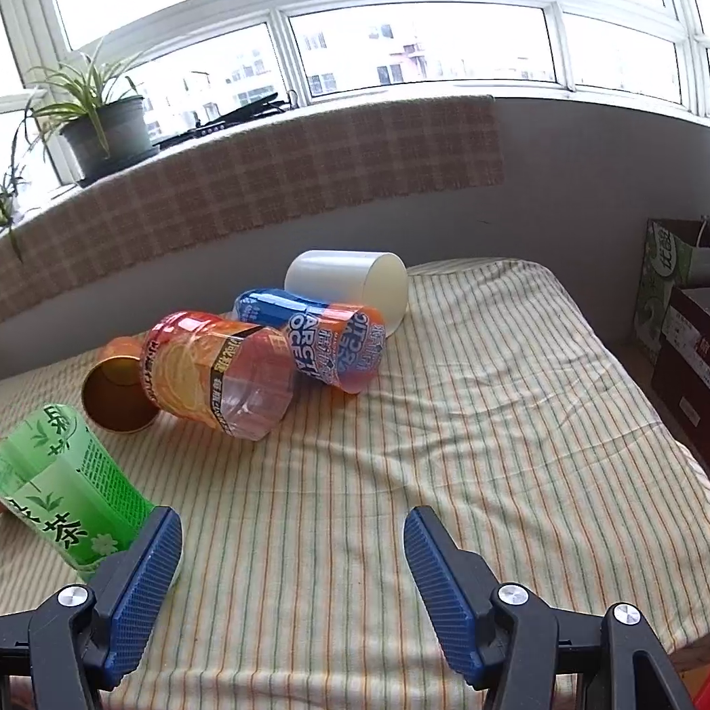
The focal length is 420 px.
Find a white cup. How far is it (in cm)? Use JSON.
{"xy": [329, 276], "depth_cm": 33.4}
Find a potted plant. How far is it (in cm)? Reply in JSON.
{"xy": [99, 129], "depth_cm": 43.9}
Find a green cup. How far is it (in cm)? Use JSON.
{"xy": [54, 475], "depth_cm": 15.7}
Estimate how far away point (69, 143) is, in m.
0.516
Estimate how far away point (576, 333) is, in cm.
30.0
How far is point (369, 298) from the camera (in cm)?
32.5
